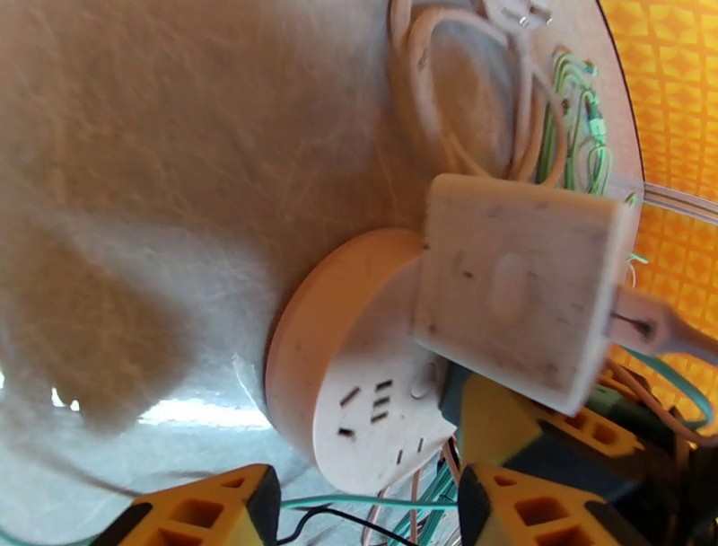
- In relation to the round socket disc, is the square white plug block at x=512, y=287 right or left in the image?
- Right
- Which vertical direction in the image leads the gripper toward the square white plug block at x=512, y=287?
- Up
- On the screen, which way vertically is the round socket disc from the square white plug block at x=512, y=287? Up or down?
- Down
